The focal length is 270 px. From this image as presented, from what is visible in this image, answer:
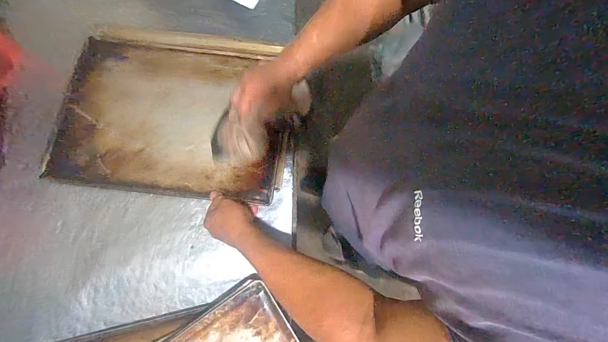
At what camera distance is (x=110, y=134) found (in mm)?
534

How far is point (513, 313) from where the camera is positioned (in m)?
0.144

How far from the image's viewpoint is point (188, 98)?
0.565m

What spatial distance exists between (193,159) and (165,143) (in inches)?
2.61

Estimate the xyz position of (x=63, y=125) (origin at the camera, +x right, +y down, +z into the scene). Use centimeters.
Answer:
(-48.4, -9.1, 53.4)

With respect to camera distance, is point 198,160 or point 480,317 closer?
point 480,317

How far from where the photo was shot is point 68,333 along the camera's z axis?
0.460 m

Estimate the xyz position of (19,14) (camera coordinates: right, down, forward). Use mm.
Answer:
(-666, -366, 620)

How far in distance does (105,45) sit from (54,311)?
0.530 m

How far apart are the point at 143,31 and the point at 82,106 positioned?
0.210 meters

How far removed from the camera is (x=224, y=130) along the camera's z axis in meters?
0.520

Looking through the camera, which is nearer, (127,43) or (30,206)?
(30,206)

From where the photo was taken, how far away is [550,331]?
0.429ft

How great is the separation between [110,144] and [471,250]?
0.619 metres

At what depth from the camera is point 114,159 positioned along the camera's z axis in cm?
52.5

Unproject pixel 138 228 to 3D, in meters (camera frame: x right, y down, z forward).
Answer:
(-0.317, 0.109, 0.507)

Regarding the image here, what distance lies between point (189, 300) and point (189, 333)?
62 mm

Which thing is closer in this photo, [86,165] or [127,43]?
[86,165]

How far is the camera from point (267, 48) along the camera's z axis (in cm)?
59.3

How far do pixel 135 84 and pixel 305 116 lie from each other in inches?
14.59

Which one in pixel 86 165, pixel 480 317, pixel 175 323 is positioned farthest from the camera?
pixel 86 165

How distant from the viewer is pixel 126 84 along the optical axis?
0.564m

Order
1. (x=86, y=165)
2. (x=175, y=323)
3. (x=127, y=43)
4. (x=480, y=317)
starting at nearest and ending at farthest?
(x=480, y=317) < (x=175, y=323) < (x=86, y=165) < (x=127, y=43)
